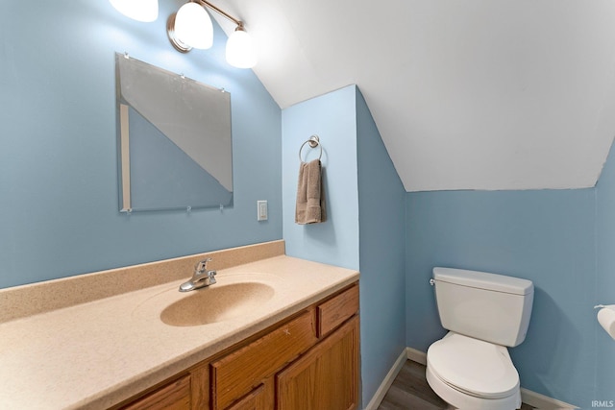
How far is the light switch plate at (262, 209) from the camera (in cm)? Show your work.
Endpoints: (262, 200), (262, 221)
Physical size ≈ 13.0 cm
Apparent size = 221 - 200 = 21 px
Focal length ≈ 250 px
Depth = focal length * physical size / apparent size = 250 * 13.0 / 21 = 154.8 cm
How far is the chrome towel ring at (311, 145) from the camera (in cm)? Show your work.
Endpoints: (317, 135), (317, 159)
Physical size ≈ 13.9 cm
Apparent size = 159 - 135 = 24 px
Depth = focal length * physical size / apparent size = 250 * 13.9 / 24 = 144.8 cm
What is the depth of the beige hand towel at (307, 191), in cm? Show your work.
Endpoints: (308, 162), (309, 223)
Physical size ≈ 34.3 cm
Apparent size = sqrt((309 - 308)^2 + (223 - 162)^2) = 61 px
Depth = focal length * physical size / apparent size = 250 * 34.3 / 61 = 140.6 cm
